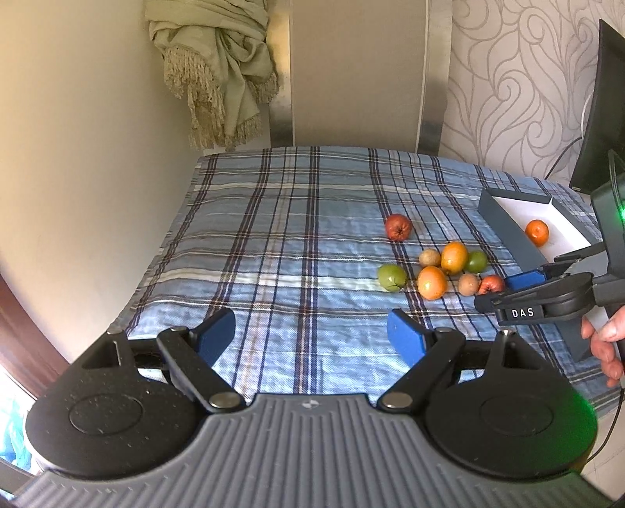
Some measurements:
Depth check: is point (x=149, y=311) in front of point (x=274, y=95) from the camera's point of view? Answer yes or no.
Yes
How far does point (x=307, y=90) lie from the point of view of this shot? (Unit: centimetres)
56.5
Compute the depth of point (x=559, y=233) in camera coordinates. (Unit: centimetres)
36.4
How far away from the viewer does point (x=118, y=124) sit? (Unit: centimetres)
34.8
